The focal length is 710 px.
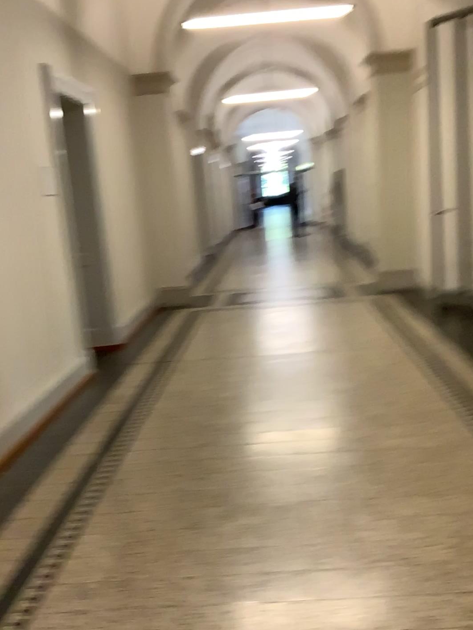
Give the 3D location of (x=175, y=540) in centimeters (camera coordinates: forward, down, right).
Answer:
(303, 96, -26)

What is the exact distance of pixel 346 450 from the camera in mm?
3899

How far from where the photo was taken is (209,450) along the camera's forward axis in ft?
13.3

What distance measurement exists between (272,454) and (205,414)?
894mm

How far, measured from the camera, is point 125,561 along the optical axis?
2899 millimetres

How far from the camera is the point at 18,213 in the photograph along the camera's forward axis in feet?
15.2

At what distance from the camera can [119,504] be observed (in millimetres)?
3451

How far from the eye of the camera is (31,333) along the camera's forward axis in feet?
15.6

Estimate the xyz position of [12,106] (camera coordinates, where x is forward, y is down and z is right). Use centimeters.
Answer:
(469, -136, -147)

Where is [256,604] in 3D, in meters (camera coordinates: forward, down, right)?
(2.50, 1.02, 0.07)

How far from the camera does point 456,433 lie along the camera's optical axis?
4.02m

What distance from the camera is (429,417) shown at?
433cm

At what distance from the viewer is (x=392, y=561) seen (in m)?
2.71
